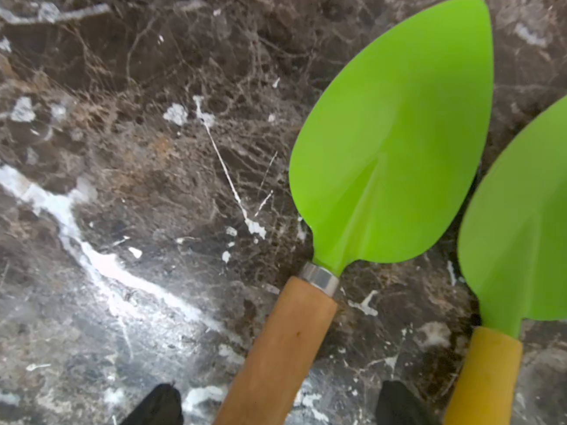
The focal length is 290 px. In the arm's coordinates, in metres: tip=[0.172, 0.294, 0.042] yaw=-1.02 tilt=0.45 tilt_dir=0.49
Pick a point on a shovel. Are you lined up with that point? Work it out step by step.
Shovel: at (555, 212)
Where the gripper would land: (281, 387)
Gap right in the picture: about 0.122 m
Gap up in the picture: about 0.059 m
Picture right, in the arm's axes = (cos(yaw), sin(yaw)) = (cos(-1.02), sin(-1.02)) = (0.523, -0.852)
Picture up, in the arm's axes = (-sin(yaw), cos(yaw)) = (0.852, 0.523)
Move = gap right * picture right + gap up * picture up = 0.122 * (0.523, -0.852) + 0.059 * (0.852, 0.523) = (0.114, -0.073) m
New position = tip + move = (0.172, 0.294) + (0.114, -0.073) = (0.286, 0.221) m
Distance to move = sqrt(0.114^2 + (-0.073)^2) = 0.135 m
Lined up (within 0.02 m)? 0.135 >= 0.02, so no
